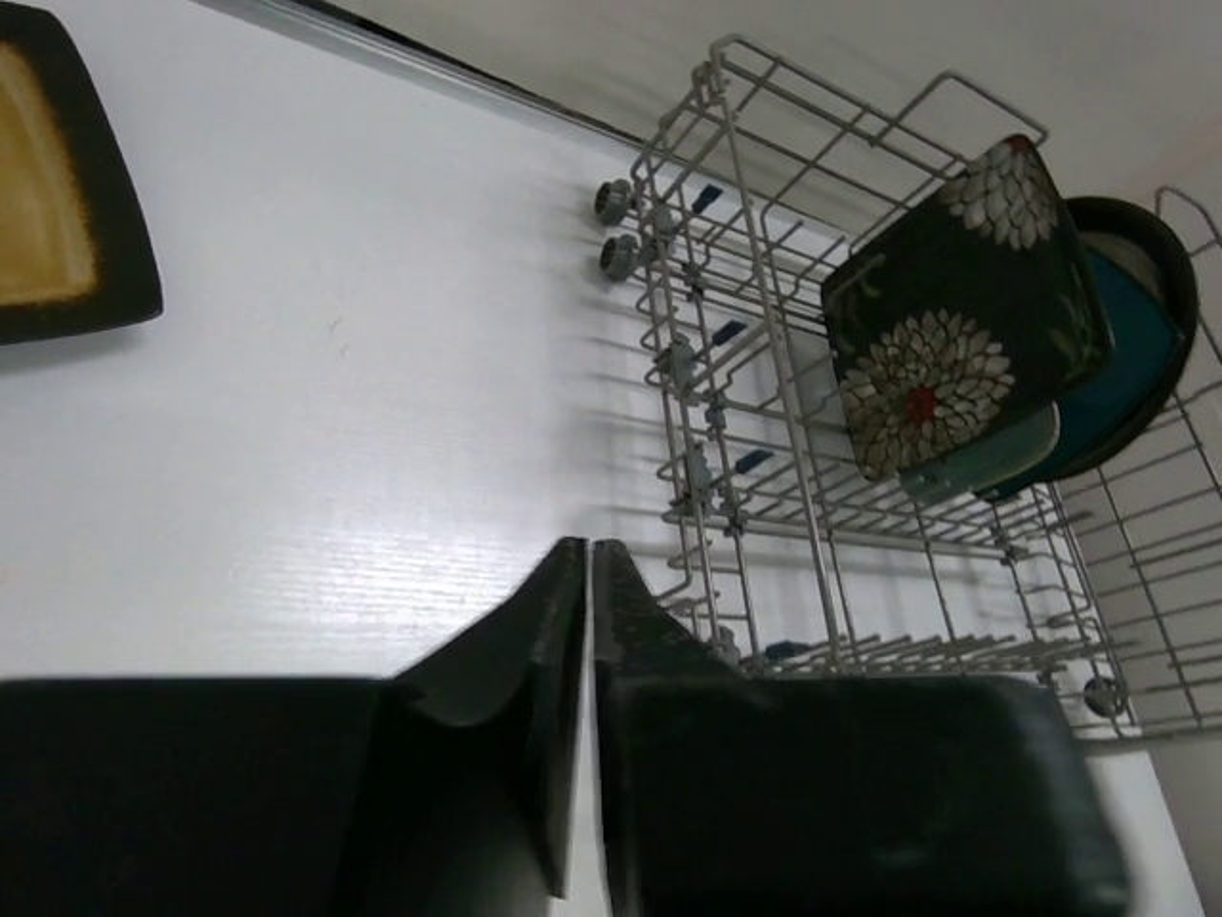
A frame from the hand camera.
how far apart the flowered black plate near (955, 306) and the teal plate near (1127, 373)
About 12.1cm.

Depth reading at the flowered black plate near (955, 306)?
Roughly 51.9cm from the viewpoint.

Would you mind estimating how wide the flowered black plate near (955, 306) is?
The flowered black plate near (955, 306): about 19.4cm.

